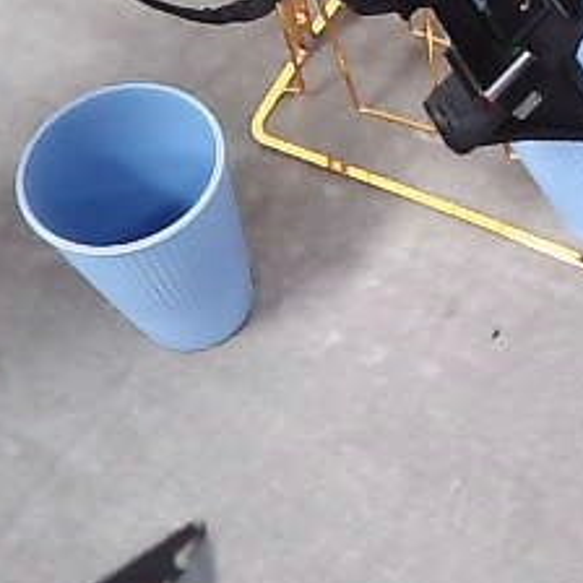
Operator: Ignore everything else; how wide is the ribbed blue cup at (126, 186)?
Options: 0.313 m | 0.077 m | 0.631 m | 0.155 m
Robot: 0.077 m
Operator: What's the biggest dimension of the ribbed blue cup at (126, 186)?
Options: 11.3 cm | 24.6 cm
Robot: 11.3 cm
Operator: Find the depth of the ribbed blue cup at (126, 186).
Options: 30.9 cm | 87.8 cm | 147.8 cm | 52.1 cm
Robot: 52.1 cm
